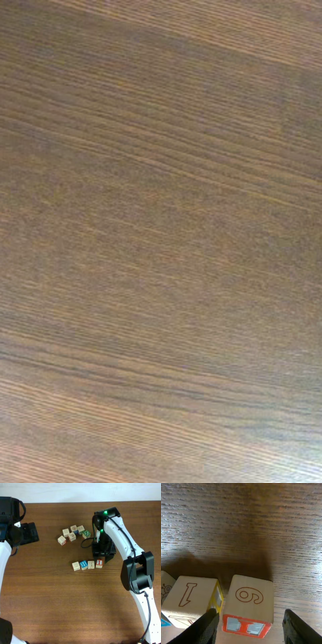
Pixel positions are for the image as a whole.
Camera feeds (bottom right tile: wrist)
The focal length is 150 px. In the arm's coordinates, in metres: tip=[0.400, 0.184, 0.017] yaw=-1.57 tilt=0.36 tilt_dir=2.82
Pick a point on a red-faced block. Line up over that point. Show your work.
Red-faced block: at (248, 601)
Going straight down, the gripper lands at: (249, 616)
Error right in the image: about 0.000 m
Error up in the image: about 0.012 m
Image right, in the arm's axes = (cos(yaw), sin(yaw)) = (cos(-1.57), sin(-1.57)) = (0.001, -1.000)
Image up, in the arm's axes = (-sin(yaw), cos(yaw)) = (1.000, 0.001)
Move = error right * image right + error up * image up = 0.000 * (0.001, -1.000) + 0.012 * (1.000, 0.001) = (0.012, 0.000) m
New position = tip + move = (0.400, 0.184) + (0.012, 0.000) = (0.412, 0.184) m
Distance to move = sqrt(0.012^2 + 0.000^2) = 0.012 m
Lined up before the move (within 0.02 m)? 0.012 < 0.02, so yes
